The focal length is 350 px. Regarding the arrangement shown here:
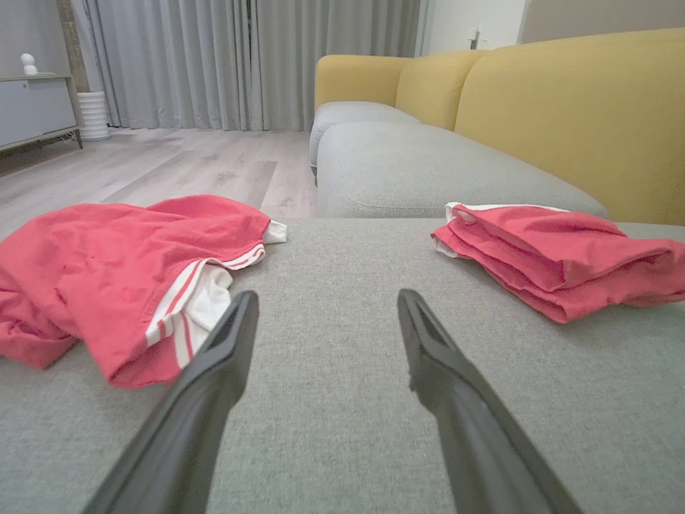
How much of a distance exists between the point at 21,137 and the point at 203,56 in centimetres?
184.6

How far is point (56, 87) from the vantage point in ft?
7.210

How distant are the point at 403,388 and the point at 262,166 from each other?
2204mm

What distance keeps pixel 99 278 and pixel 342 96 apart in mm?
2740

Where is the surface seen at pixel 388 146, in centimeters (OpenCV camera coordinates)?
(12.4, -29.8, 96.9)

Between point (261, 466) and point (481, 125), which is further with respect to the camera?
point (481, 125)

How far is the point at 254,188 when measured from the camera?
5.969 ft

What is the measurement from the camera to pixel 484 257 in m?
0.307

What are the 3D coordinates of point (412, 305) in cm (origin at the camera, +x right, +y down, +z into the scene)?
(2.0, 1.4, 10.0)

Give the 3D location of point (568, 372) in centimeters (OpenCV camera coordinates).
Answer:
(14.4, 7.4, 22.4)

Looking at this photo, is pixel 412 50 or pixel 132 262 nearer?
pixel 132 262

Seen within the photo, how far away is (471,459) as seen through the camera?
61 millimetres

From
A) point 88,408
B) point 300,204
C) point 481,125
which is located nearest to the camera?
point 88,408

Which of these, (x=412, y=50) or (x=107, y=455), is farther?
(x=412, y=50)

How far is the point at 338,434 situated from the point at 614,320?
233 mm

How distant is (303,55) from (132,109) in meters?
1.741

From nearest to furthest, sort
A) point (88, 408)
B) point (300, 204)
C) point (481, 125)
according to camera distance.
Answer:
point (88, 408), point (481, 125), point (300, 204)

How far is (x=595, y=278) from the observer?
0.844 ft

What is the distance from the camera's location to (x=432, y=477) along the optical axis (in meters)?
0.165

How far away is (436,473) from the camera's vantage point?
6.56 inches

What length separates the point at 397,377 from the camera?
0.213 m

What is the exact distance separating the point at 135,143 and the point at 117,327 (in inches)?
123.61

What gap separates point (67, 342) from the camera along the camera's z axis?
214mm
